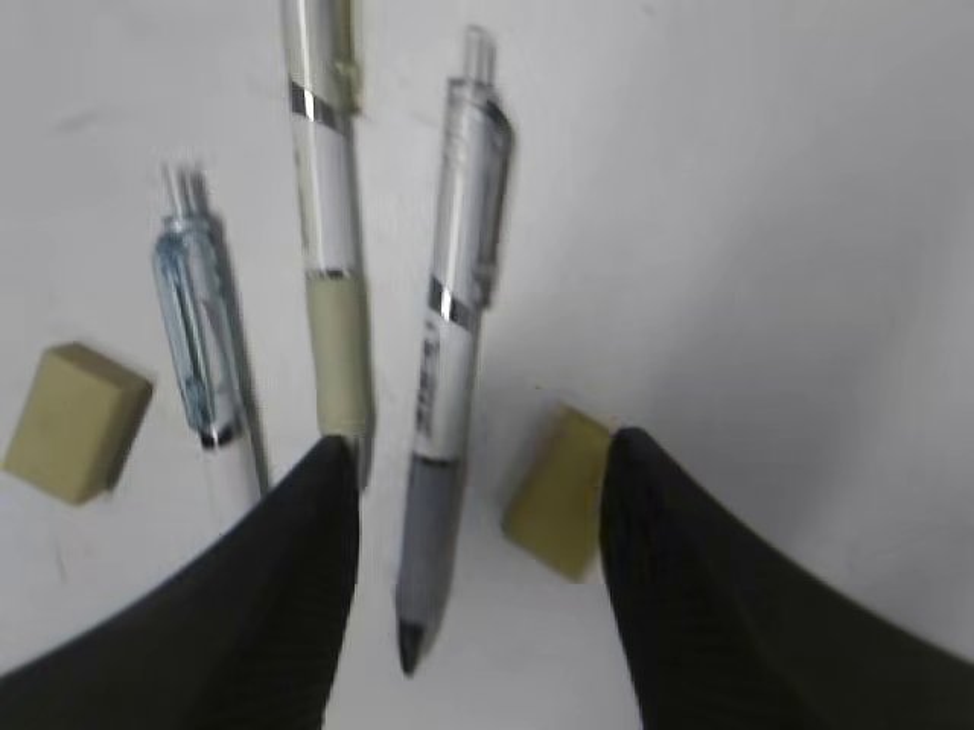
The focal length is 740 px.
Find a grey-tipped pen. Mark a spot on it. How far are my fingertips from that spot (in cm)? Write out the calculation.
Where the fingertips would meet: pixel (483, 494), depth ≈ 12.1 cm
Grey-tipped pen: pixel (448, 349), depth ≈ 16.7 cm
Forward = object depth − fingertip depth = 16.7 − 12.1 = 4.6 cm
Right of the fingertips ≈ -0.8 cm
Down from the fingertips ≈ -2.3 cm
Total distance = √(forward² + right² + down²) = √(4.6² + (-0.8)² + (-2.3)²) = 5.2 cm
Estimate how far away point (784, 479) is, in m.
0.165
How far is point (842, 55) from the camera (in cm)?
15.1
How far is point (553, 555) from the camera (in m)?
0.165
